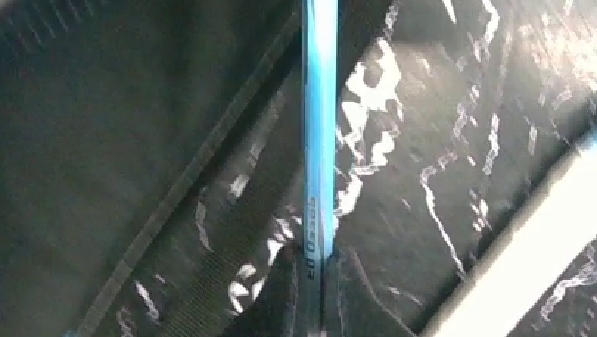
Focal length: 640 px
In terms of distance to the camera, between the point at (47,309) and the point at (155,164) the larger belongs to the point at (47,309).
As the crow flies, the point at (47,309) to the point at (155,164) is 10.6 cm.
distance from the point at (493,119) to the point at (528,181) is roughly 3.1 cm
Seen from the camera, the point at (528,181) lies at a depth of 25.0 cm.
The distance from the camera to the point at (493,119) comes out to 24.0 cm.
